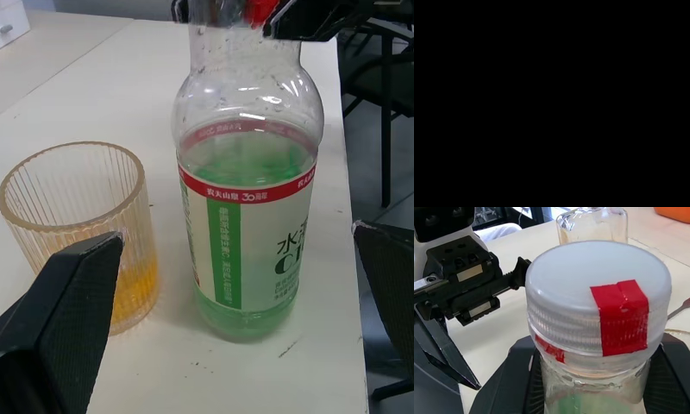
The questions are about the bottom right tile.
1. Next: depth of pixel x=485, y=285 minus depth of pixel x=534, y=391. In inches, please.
4.9 in.
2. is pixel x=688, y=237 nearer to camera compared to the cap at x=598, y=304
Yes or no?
No.
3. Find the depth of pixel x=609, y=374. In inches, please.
2.5 in.
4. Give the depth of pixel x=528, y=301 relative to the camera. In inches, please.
2.6 in.
